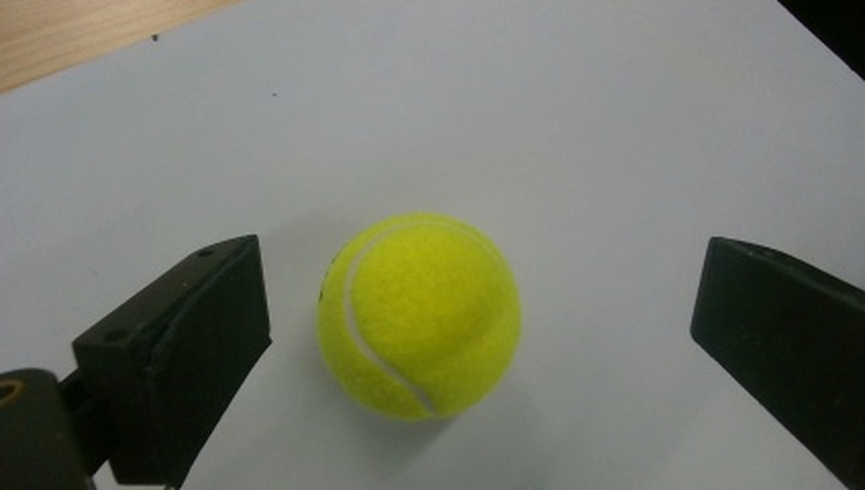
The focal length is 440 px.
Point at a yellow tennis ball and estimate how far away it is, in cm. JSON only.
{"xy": [421, 313], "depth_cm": 11.6}
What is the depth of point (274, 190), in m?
0.185
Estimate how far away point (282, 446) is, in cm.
15.5
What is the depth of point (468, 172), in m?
0.212
